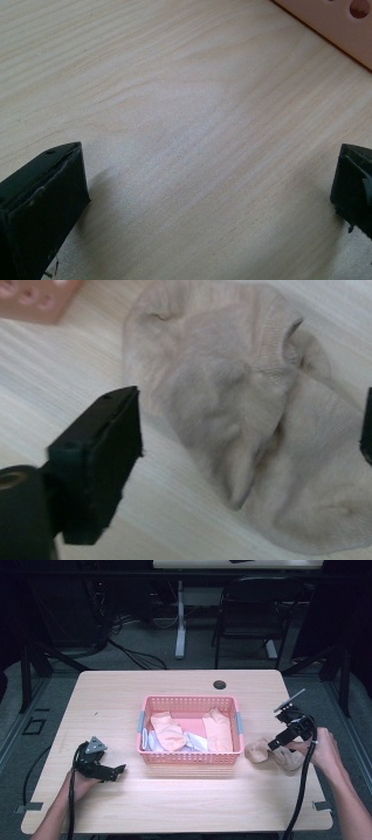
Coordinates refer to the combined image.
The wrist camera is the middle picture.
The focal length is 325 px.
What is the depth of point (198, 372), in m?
0.17
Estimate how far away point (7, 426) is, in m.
0.19
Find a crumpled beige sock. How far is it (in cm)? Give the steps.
Position in the image: (258, 410)
Endpoints: (200, 471), (330, 363)
Apparent span = √((330 − 200)² + (471 − 363)²) = 169 px
Real span ≈ 9.6 cm
Distance from the camera = focal length × real span ÷ apparent span = 325 × 9.6 ÷ 169 = 18.5 cm
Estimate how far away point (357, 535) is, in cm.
18.0
